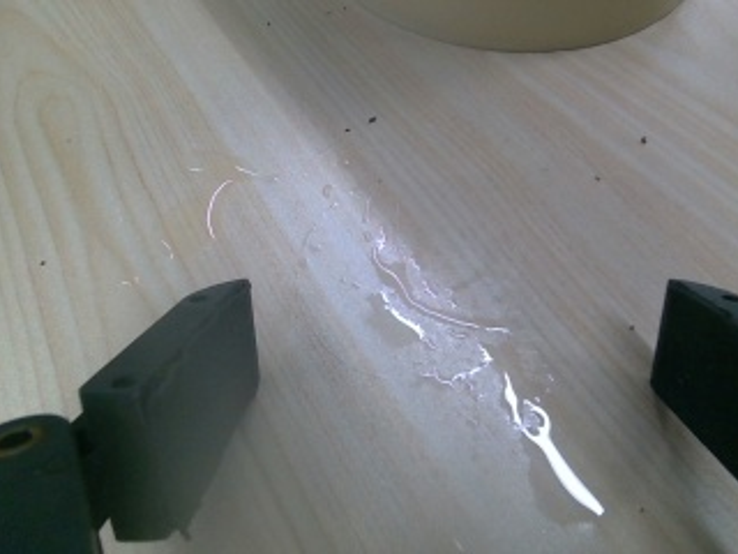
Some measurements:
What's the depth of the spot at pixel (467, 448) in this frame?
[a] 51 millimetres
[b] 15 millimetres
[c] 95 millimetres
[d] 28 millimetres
[c] 95 millimetres
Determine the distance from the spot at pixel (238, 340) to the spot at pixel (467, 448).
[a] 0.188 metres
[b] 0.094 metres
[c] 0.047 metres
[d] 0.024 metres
[c] 0.047 metres
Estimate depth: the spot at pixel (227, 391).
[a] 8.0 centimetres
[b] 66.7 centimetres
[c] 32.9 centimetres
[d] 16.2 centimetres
[a] 8.0 centimetres
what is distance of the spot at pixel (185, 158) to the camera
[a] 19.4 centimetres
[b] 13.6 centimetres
[b] 13.6 centimetres
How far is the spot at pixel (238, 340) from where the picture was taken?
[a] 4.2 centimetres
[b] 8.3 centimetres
[b] 8.3 centimetres
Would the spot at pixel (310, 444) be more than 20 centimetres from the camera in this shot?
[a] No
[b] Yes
[a] No
